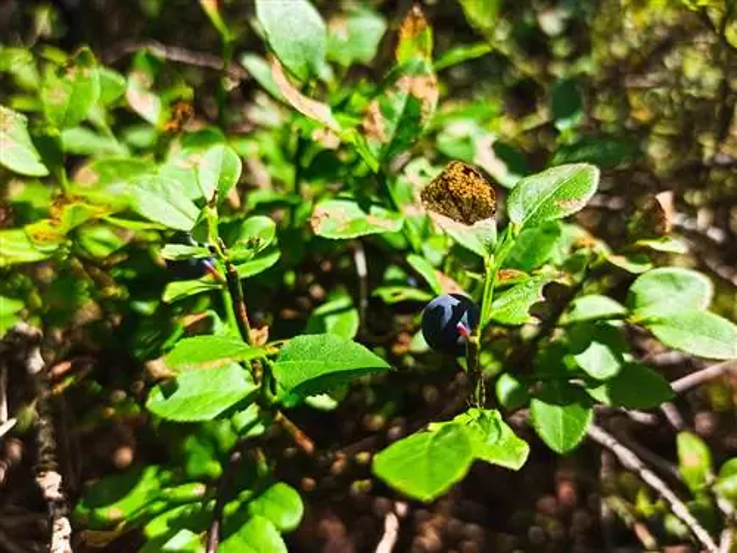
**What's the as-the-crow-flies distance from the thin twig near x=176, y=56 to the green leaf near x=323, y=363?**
15.0 centimetres

